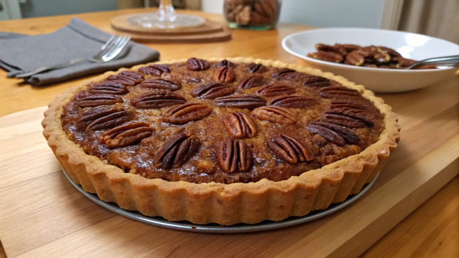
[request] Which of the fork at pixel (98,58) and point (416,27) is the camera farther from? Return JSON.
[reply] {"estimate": "point (416,27)"}
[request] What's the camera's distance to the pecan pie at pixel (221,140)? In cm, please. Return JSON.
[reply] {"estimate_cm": 32.9}
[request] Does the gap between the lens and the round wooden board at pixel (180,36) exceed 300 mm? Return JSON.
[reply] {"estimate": true}
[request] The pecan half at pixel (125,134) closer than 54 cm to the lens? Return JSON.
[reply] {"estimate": true}
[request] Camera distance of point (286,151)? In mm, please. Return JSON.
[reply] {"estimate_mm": 318}
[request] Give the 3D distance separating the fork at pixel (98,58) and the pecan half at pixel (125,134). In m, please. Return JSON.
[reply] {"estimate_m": 0.226}
